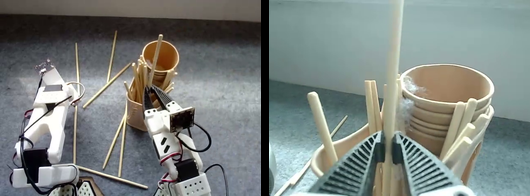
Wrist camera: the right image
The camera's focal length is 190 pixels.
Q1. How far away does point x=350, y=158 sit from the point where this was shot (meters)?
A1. I'd say 0.101 m.

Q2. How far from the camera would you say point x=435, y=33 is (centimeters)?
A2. Depth: 55.0 cm.

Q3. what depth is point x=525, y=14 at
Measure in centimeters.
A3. Somewhere near 45.8 cm.

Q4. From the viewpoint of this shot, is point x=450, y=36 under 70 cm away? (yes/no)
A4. yes

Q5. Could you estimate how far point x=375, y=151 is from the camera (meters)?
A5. Maybe 0.114 m.

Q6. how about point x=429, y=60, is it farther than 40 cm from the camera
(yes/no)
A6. yes

